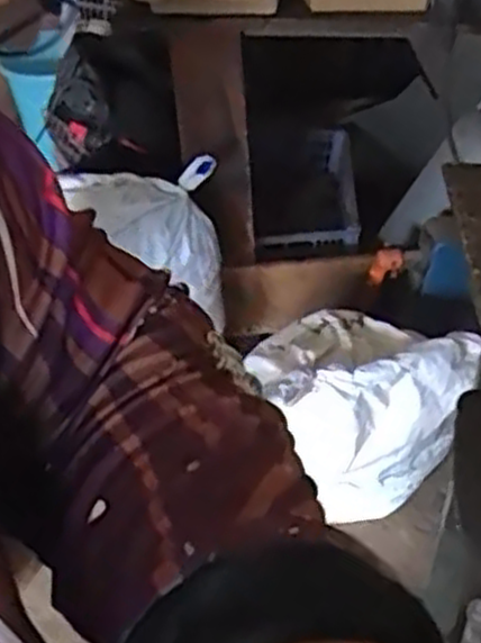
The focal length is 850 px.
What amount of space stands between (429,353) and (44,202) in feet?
3.50

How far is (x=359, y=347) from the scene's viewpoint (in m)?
1.39

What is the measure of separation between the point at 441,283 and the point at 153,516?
4.606 feet

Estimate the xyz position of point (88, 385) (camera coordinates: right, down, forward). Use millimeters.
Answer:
(-50, 21, 292)

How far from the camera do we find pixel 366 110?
2097 millimetres

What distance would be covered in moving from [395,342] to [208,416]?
44.72 inches

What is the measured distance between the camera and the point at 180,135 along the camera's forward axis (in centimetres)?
166.2

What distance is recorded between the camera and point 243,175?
1592mm

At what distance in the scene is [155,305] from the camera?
1.041ft

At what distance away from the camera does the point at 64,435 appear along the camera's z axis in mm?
292

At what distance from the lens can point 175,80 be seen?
1.63 metres

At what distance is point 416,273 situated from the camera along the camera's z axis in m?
1.60

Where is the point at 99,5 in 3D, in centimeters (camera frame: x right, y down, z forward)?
(-29.5, -67.1, 182.3)

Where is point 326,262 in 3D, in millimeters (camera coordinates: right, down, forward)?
(177, -121, 1723)

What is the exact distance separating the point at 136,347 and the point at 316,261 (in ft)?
4.83

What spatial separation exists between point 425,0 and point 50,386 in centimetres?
129.4

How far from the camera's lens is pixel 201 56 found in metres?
1.54

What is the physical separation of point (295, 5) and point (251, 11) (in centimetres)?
15.8
